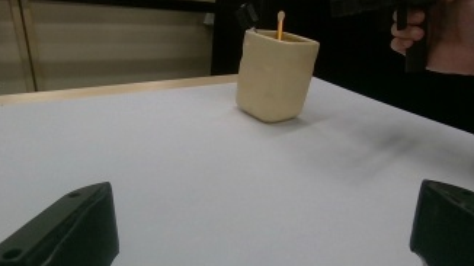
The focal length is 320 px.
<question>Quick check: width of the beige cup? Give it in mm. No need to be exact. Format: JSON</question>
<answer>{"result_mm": 98}</answer>
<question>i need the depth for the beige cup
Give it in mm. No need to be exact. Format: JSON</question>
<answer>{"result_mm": 395}</answer>
